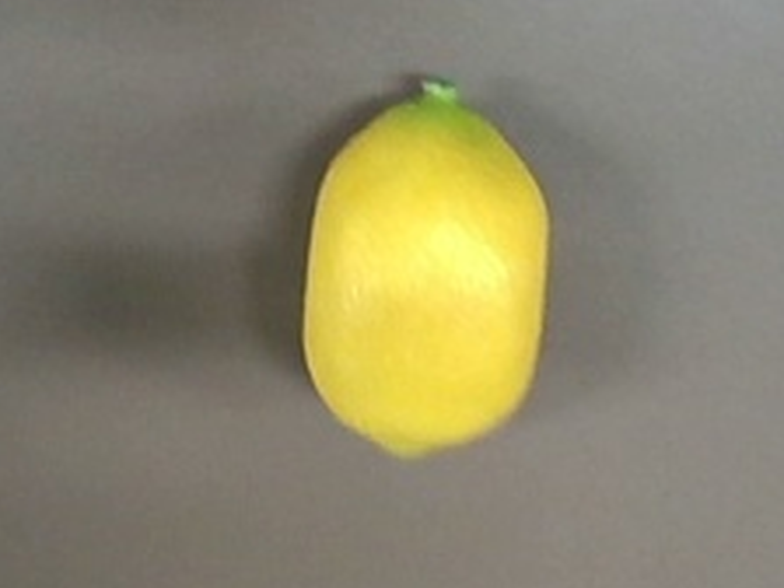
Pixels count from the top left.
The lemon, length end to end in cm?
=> about 9.2 centimeters
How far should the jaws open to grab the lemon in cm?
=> about 5.5 centimeters
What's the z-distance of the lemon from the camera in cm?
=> about 30.7 centimeters
